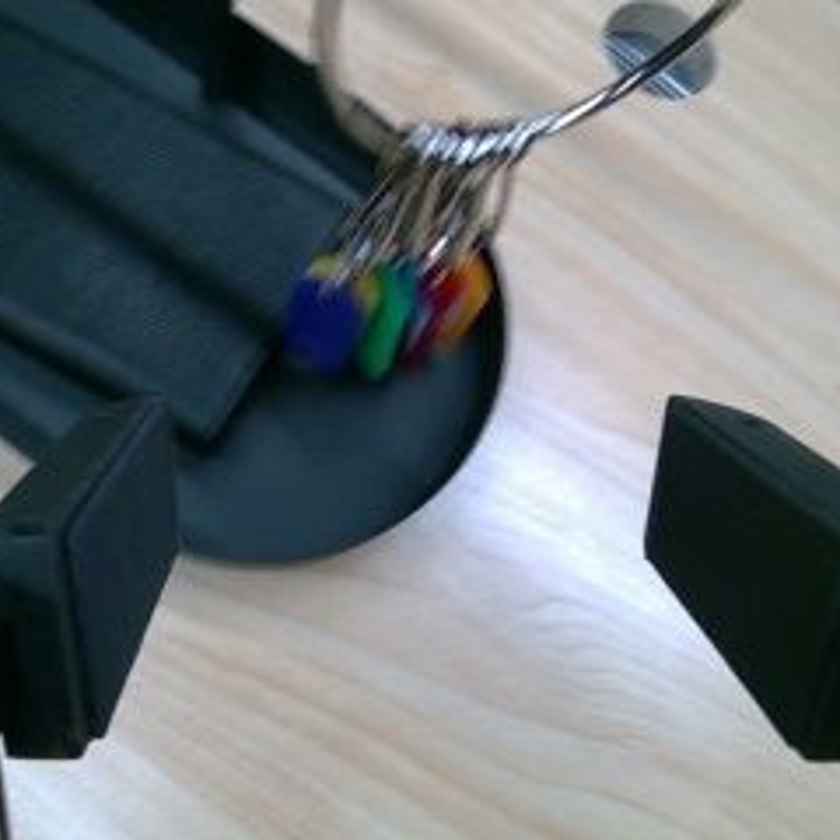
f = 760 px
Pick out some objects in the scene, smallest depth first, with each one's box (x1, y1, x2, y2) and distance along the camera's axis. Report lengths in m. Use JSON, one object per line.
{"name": "colorful key tag", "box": [284, 256, 382, 374], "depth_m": 0.227}
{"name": "colorful key tag", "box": [357, 266, 416, 382], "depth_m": 0.236}

